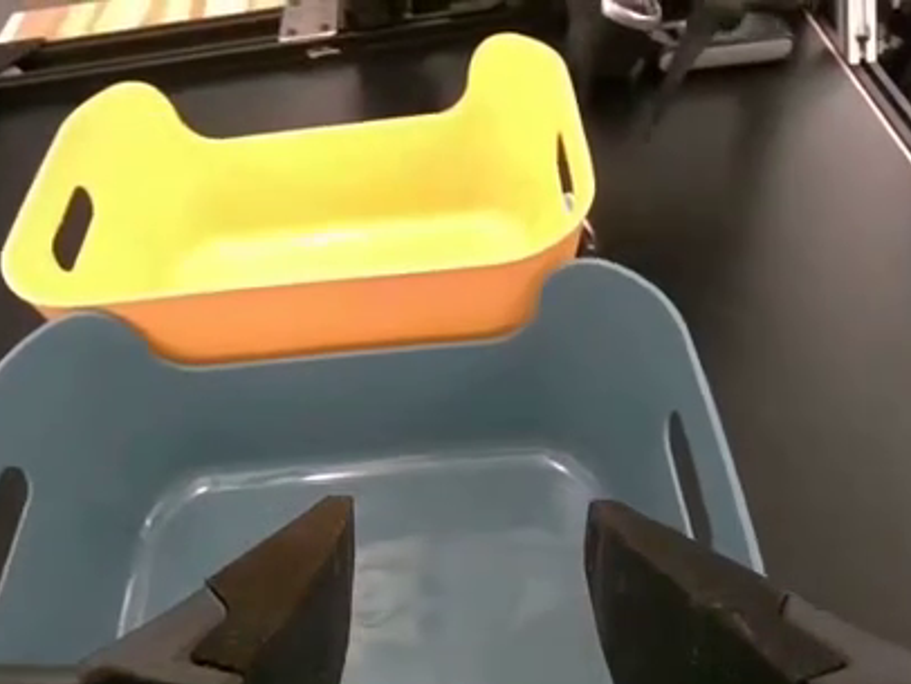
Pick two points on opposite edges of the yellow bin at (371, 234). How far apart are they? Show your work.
True size ≈ 28.0 cm
Opposite edges: (2, 249), (592, 172)
Size in pixels = √((592 − 2)² + (249 − 172)²) = 595 px
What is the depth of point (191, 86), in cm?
66.6
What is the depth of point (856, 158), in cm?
52.7
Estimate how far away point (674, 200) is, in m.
0.516
